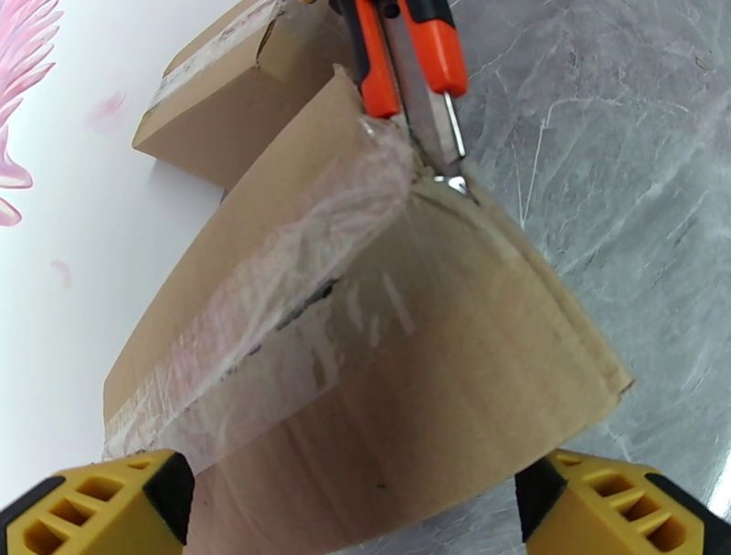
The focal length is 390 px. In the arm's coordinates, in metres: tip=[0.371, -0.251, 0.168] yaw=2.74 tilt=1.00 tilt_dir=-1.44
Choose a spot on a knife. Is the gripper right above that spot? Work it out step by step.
Knife: at (437, 46)
Where the gripper would land: (365, 474)
Error right in the picture ≈ 0.043 m
Error up in the picture ≈ 0.096 m
Picture right, in the arm's axes = (cos(yaw), sin(yaw)) = (cos(2.74), sin(2.74)) = (-0.920, 0.391)
Picture up, in the arm's axes = (-sin(yaw), cos(yaw)) = (-0.391, -0.920)
Move = error right * picture right + error up * picture up = 0.043 * (-0.920, 0.391) + 0.096 * (-0.391, -0.920) = (-0.077, -0.072) m
Target = tip + move = (0.371, -0.251) + (-0.077, -0.072) = (0.294, -0.323) m
Length of the move = sqrt((-0.077)^2 + (-0.072)^2) = 0.105 m
Lined up (within 0.02 m)? 0.105 >= 0.02, so no
